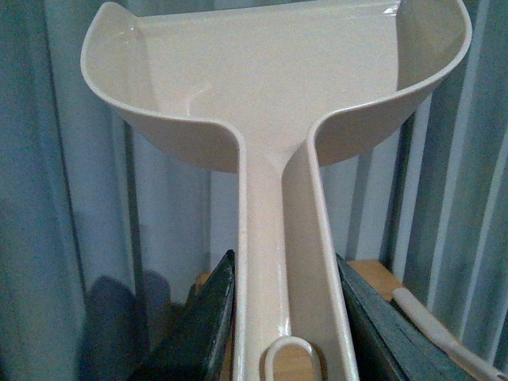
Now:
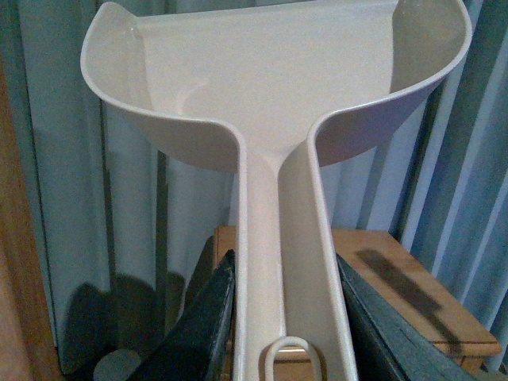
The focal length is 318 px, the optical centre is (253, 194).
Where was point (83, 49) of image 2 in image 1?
moved
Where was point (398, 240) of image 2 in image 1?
[389, 268]
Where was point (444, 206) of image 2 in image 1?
[433, 227]
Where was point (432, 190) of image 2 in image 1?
[418, 210]
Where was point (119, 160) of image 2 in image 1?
[85, 218]
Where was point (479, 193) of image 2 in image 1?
[466, 208]
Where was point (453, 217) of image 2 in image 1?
[443, 237]
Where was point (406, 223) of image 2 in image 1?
[395, 248]
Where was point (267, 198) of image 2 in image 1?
moved
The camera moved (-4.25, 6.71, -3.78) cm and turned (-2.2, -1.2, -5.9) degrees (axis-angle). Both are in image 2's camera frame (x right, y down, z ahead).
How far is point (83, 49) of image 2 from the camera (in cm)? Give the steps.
Same point in image 1: it moved, so can't triangulate
Estimated depth ≈ 16.6 cm
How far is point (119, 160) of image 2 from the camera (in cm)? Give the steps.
Same point in image 1: (85, 218)
Lens distortion: small
With the camera's turn undone = (85, 218) rotated by (2.2, 1.2, 5.9) degrees = (93, 189)
Shift in y = 189 − 160 = 29 px
Pixels from centre = 189 − 194 = -5 px
Depth = (focal length × move down − pixels from centre × move ahead) ÷ shift = (318 × 6.71 − (-5) × (-3.78)) ÷ 29 = (2133.78 − 18.9) ÷ 29 = 2114.88 ÷ 29 = 72.9 cm
